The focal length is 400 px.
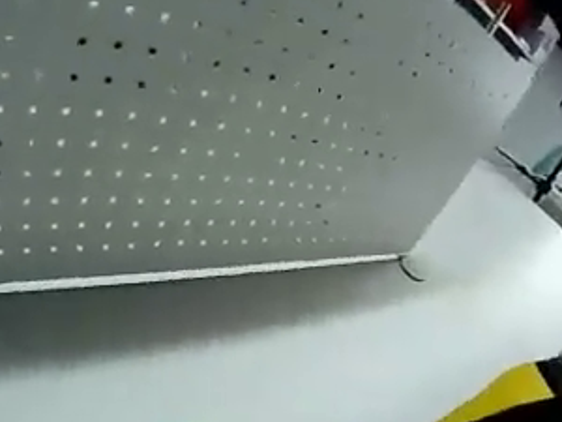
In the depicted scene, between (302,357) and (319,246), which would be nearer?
(302,357)

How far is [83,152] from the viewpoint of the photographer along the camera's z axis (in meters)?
0.28

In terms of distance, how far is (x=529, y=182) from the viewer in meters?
1.95

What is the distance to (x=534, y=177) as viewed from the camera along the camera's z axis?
6.123ft

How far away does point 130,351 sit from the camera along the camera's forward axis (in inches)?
12.62

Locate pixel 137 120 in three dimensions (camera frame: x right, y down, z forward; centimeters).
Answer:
(-11.0, -6.9, 28.3)

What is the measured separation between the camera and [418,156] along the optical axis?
48.4 centimetres

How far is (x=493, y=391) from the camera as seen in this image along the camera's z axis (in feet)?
0.37

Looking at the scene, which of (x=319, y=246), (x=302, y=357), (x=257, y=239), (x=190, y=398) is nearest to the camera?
(x=190, y=398)

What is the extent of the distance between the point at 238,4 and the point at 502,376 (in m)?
0.28

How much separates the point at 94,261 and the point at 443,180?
47.8 cm

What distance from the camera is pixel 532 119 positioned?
4.18m

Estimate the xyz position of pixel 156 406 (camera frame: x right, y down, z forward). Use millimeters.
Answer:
(-109, 155, 288)

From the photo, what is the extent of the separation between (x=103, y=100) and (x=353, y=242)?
1.277 feet

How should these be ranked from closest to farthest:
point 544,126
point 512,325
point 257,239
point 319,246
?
point 257,239
point 319,246
point 512,325
point 544,126

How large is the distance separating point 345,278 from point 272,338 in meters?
0.18

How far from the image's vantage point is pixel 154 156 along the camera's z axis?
312 mm

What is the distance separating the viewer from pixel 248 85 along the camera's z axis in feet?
1.02

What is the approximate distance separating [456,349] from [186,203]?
418 mm

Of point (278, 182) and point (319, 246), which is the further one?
point (319, 246)

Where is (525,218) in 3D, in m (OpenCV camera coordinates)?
(0.950, 0.010, 1.339)

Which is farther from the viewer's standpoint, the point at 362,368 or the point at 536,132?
the point at 536,132

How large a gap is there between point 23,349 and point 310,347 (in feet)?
0.96
